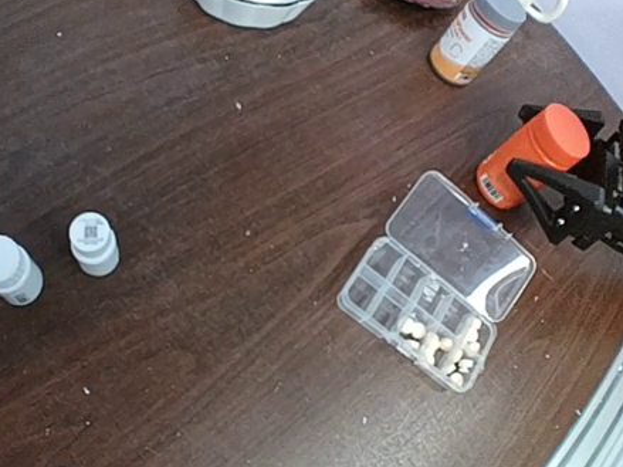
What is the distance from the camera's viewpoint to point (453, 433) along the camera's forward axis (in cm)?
34.4

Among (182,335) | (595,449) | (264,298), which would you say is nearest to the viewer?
(182,335)

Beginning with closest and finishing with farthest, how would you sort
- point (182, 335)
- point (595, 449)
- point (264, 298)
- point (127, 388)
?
point (127, 388) < point (182, 335) < point (264, 298) < point (595, 449)

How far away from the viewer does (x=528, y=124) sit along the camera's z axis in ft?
1.207

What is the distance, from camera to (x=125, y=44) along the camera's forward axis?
14.82 inches

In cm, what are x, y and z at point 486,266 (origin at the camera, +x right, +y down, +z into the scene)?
(14.5, 2.6, 37.9)

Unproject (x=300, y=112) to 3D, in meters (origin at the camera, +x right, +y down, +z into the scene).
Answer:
(-0.009, -0.104, 0.403)

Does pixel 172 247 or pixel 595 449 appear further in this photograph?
pixel 595 449

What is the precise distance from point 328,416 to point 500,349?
0.546ft

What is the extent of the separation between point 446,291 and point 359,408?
0.373ft

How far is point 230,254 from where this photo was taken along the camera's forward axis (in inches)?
13.40

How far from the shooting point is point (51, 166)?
0.320m

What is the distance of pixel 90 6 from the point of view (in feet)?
1.250

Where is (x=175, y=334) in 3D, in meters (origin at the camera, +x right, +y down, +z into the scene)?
(-0.092, 0.068, 0.308)

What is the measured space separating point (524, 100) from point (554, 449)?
37.9cm

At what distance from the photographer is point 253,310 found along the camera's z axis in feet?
1.087

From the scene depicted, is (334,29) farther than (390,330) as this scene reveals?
Yes

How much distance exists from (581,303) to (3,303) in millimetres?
511

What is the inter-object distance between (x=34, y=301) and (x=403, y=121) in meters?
0.348

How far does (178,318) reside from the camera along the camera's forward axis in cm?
31.3

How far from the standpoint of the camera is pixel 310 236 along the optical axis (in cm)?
36.5

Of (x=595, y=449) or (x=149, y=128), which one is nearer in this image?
(x=149, y=128)

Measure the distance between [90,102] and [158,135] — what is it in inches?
2.58
